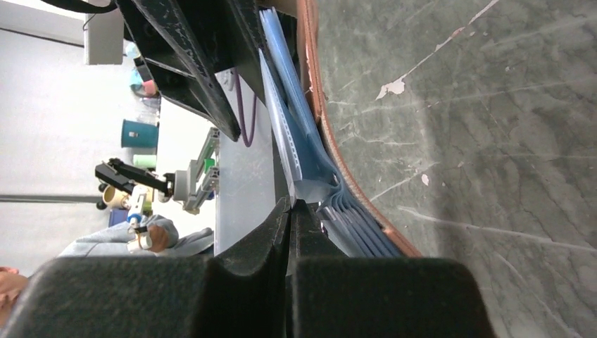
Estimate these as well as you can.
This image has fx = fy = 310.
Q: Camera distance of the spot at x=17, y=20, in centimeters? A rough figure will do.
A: 266 centimeters
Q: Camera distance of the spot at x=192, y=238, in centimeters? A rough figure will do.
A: 112 centimeters
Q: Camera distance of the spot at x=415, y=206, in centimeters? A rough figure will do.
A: 22 centimeters
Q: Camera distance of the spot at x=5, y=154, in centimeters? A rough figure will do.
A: 238 centimeters
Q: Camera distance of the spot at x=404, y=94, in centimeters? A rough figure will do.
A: 24 centimeters
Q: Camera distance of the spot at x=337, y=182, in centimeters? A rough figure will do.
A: 14 centimeters
